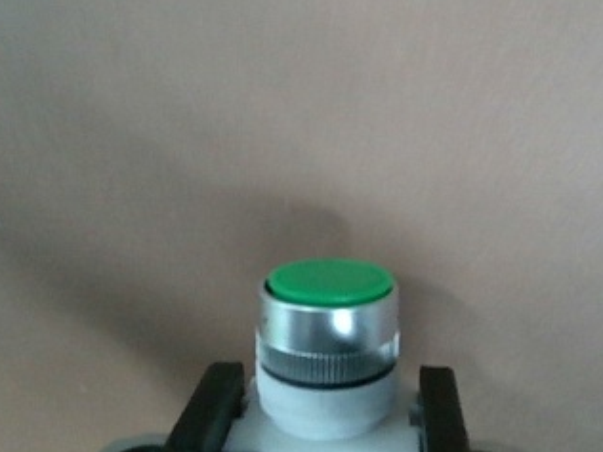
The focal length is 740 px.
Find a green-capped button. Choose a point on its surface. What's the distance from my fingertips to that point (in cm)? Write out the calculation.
Where the fingertips would meet: at (329, 438), depth ~ 16.4 cm
Green-capped button: at (313, 283), depth ~ 14.3 cm
Forward = object depth - fingertip depth = 14.3 - 16.4 = -2.1 cm
Right of the fingertips ~ -0.2 cm
Down from the fingertips ~ -3.8 cm
Distance = sqrt(forward**2 + right**2 + down**2) = sqrt((-2.1)**2 + (-0.2)**2 + (-3.8)**2) = 4.3 cm
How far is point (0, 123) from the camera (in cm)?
17.5
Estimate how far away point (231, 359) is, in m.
0.182
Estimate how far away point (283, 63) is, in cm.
17.1
